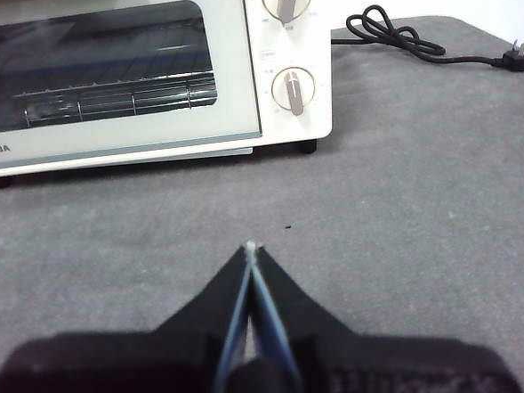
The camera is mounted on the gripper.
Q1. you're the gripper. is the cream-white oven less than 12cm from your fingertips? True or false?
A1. false

